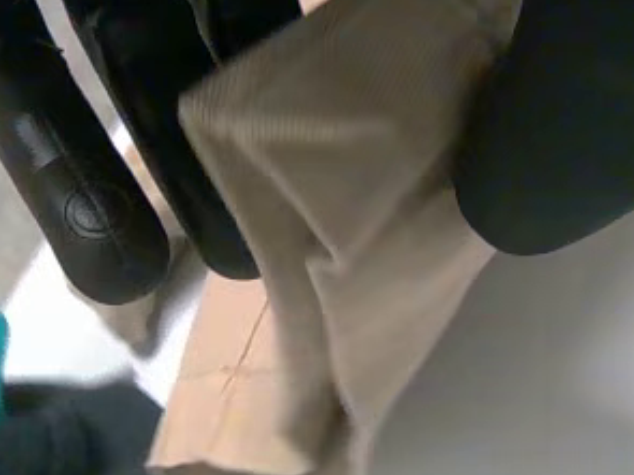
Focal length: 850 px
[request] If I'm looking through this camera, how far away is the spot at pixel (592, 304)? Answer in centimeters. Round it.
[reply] Close to 26 cm.
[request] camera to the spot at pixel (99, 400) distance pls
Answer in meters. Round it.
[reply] Close to 0.38 m.
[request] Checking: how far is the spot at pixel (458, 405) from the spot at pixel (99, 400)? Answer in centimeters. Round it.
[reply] ~18 cm
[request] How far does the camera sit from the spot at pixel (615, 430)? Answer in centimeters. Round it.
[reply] Somewhere near 23 cm.
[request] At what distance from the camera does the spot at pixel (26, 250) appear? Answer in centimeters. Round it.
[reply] Around 69 cm.
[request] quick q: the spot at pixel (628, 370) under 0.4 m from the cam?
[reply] yep
